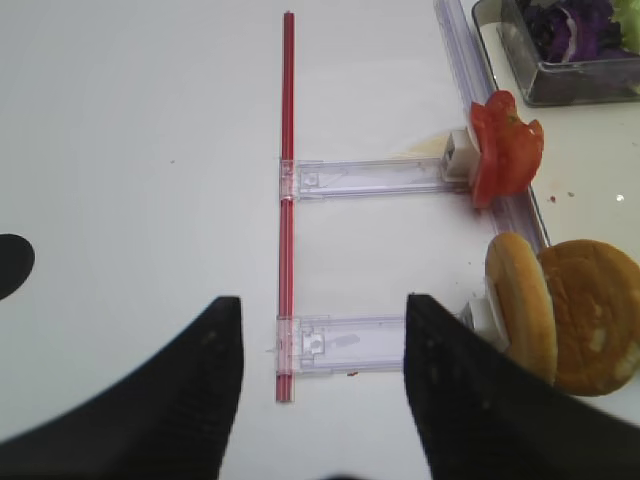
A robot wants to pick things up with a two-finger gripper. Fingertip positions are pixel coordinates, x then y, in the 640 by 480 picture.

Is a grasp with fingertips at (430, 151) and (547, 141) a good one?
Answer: Yes

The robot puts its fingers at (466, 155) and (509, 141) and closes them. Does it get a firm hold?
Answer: No

